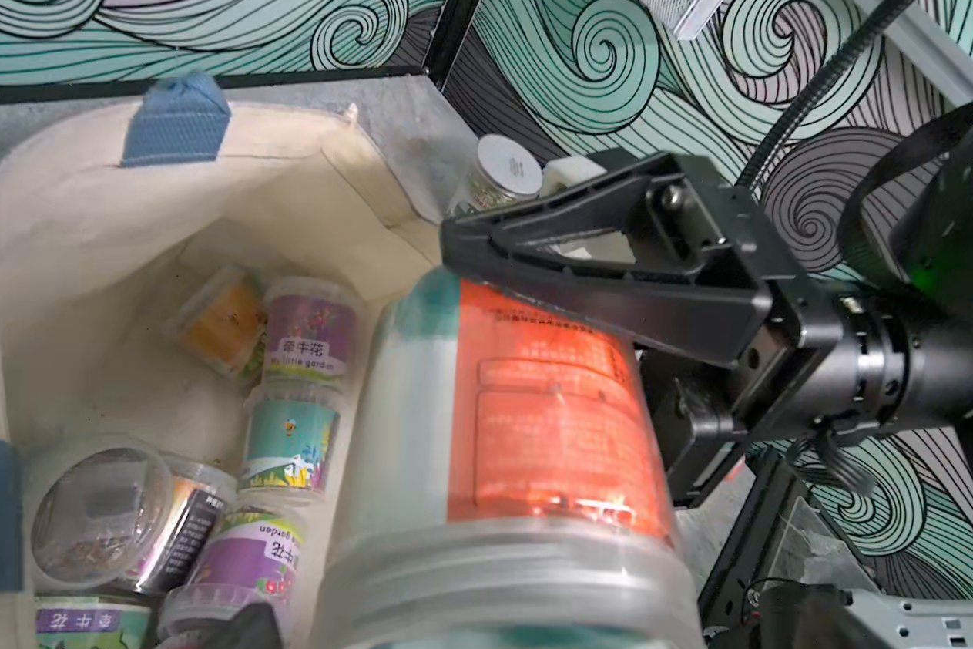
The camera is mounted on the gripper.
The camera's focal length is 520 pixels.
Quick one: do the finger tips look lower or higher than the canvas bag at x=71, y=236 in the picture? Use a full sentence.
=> In the picture, the finger tips appear lower than the canvas bag at x=71, y=236.
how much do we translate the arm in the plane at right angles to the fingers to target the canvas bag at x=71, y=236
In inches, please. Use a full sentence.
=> In its own frame, the gripper should go toward the canvas bag at x=71, y=236 by 7 inches to the left and 1 inch up.
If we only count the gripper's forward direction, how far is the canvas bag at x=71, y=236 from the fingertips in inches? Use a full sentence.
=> The along-axis distance from the fingertips to the canvas bag at x=71, y=236 works out to 5 inches.
